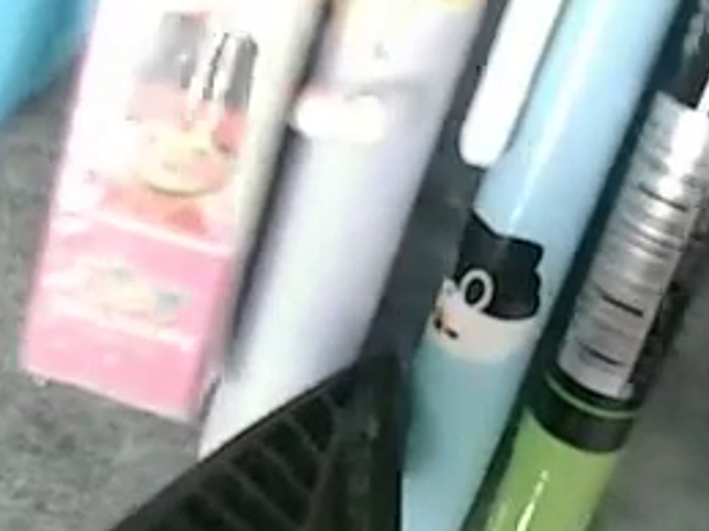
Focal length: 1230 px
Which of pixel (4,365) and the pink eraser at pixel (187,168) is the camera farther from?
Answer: Pixel (4,365)
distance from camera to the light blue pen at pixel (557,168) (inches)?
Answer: 4 inches
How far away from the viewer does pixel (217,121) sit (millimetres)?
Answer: 102 millimetres
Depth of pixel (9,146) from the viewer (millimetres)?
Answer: 121 millimetres
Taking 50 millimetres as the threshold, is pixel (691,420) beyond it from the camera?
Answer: Yes
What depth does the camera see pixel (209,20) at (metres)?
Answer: 0.10 metres
